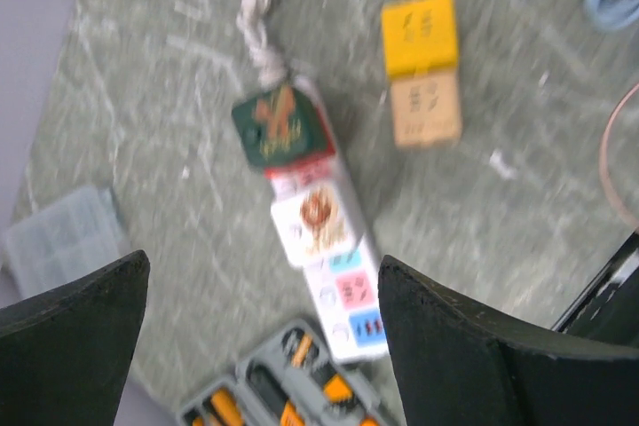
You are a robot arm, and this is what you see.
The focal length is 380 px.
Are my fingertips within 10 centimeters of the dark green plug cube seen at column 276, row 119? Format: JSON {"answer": false}
